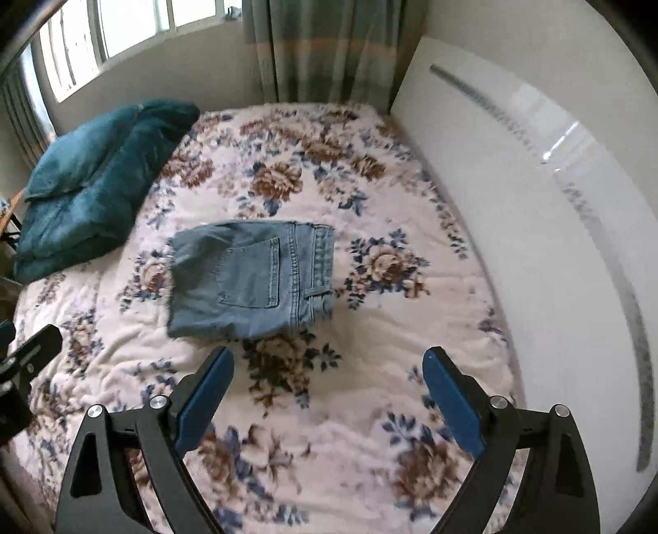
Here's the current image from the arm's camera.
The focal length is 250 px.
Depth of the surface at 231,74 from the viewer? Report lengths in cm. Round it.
Around 96 centimetres
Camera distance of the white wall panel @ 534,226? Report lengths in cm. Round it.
Around 45 centimetres
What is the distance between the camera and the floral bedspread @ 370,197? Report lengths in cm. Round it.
Around 69 centimetres
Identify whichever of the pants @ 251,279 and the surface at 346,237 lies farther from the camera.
The surface at 346,237
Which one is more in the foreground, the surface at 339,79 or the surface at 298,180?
The surface at 298,180
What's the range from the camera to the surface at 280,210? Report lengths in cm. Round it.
Around 65 centimetres
